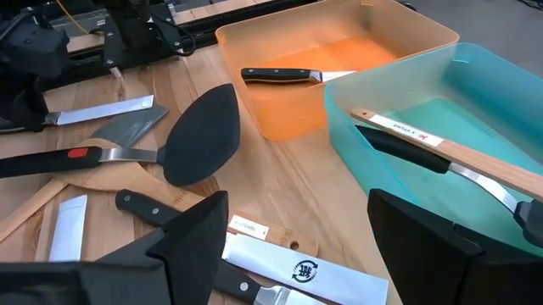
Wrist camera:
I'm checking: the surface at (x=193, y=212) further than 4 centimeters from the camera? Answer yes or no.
yes
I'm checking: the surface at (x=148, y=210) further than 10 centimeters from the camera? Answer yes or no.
yes
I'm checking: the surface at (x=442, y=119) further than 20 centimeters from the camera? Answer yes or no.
yes
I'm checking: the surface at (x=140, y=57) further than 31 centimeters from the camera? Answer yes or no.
yes
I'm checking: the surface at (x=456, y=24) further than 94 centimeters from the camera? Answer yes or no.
yes
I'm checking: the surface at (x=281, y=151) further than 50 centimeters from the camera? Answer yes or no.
no
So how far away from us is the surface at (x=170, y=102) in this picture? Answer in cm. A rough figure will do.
approximately 39 centimeters
